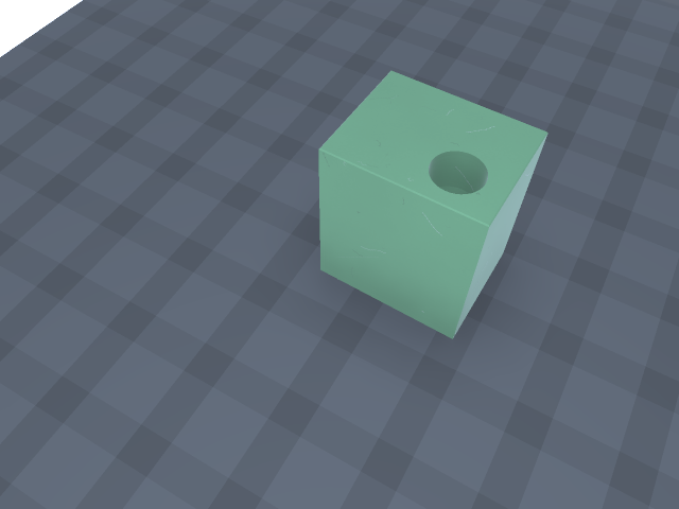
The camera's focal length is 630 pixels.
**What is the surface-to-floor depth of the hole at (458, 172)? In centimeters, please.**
2.0 cm.

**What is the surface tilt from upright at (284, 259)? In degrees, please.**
90°.

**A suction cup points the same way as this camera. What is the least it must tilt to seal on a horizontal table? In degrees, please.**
36°.

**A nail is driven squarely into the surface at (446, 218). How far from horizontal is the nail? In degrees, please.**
0°.

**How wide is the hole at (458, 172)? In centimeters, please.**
2.2 cm.

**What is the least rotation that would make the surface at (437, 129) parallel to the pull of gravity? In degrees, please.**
90°.

